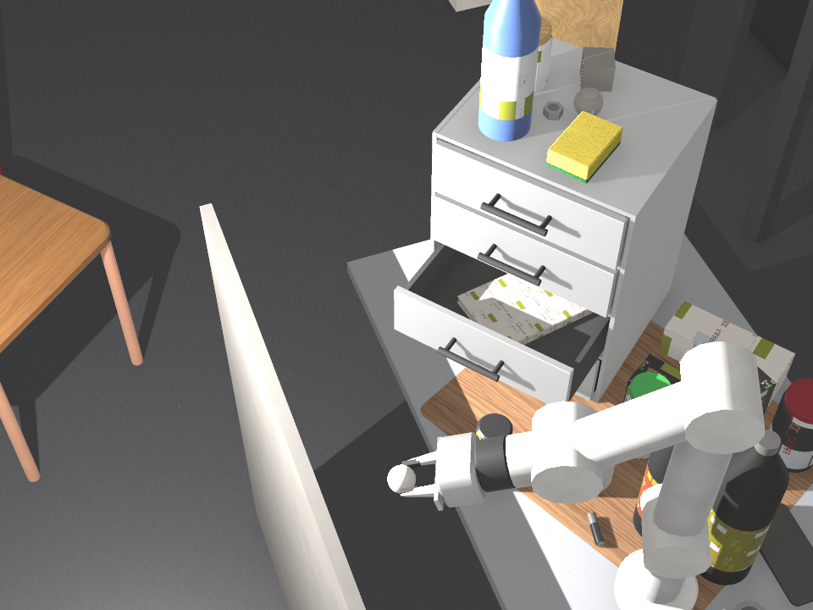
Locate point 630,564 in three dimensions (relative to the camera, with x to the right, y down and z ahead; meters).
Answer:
(0.321, 0.372, 1.744)

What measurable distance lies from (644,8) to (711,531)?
8.378 feet

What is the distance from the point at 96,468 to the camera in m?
2.775

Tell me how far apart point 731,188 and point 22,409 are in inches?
76.77

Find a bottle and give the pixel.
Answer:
[745,509]

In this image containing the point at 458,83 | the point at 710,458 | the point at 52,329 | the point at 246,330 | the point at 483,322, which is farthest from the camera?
the point at 458,83

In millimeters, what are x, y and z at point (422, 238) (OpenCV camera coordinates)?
(42, -177, 3237)

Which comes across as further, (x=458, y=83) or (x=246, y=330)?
(x=458, y=83)

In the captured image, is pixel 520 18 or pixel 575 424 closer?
pixel 575 424

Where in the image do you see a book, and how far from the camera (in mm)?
[518,308], 1926 mm

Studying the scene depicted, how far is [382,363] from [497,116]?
52.74 inches

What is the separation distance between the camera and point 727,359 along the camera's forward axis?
1.365 m

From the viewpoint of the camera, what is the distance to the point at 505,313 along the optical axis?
1.919 meters

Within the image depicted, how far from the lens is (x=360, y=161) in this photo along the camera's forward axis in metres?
3.428

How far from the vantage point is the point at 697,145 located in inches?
71.03

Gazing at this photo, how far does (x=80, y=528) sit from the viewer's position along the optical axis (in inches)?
105.38

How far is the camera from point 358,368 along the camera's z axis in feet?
9.709

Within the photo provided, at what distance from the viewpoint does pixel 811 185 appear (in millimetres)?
3363

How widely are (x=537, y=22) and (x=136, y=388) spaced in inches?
65.08
